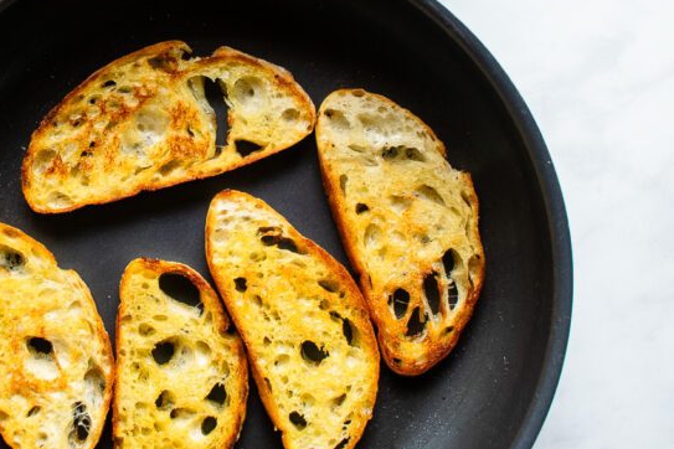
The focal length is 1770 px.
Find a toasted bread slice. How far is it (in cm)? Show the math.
Position in the image: (158, 127)
Opposite edges: (21, 168), (298, 86)
Span in the image = √((298 − 21)² + (168 − 86)²) = 289 px
True span ≈ 12.2 cm
Distance = focal length × true span ÷ span in the image = 1770 × 12.2 ÷ 289 = 74.7 cm
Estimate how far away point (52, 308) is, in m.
0.735
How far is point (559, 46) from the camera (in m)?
0.771
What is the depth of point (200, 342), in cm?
73.7
